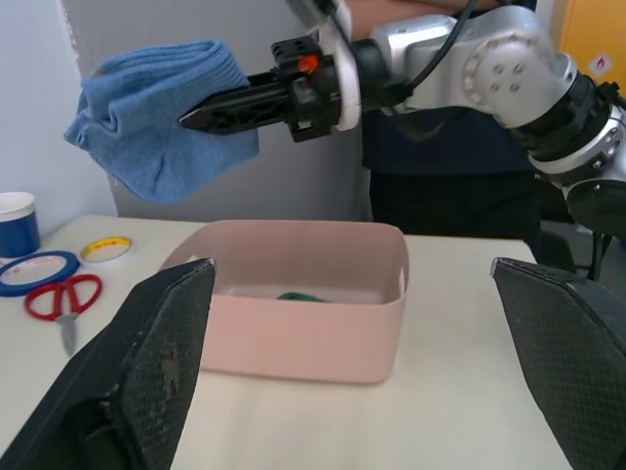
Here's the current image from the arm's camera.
> What's the depth to the spot at [477, 346]? Tell me briefly.
It's about 39.7 cm away.
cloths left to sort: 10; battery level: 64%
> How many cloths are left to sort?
10 cloths
> Is the blue cup at [12, 223] more in the foreground than the spot at [150, 365]? Yes or no?
no
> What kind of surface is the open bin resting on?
It is resting on a pale, cream-coloured tabletop.
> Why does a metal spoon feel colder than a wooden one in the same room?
Metal conducts heat away from your hand faster than wood does.
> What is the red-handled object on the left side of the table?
A pair of scissors
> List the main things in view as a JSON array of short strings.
["robot arm", "blue cloth", "pink bin", "scissors", "blue tape roll", "yellow tape roll", "blue and white cup", "table", "black gripper fingers"]
> Which is the closer of the two, the spot at [584, 349] or the spot at [125, 273]? Tell me briefly.
The spot at [584, 349], I think.
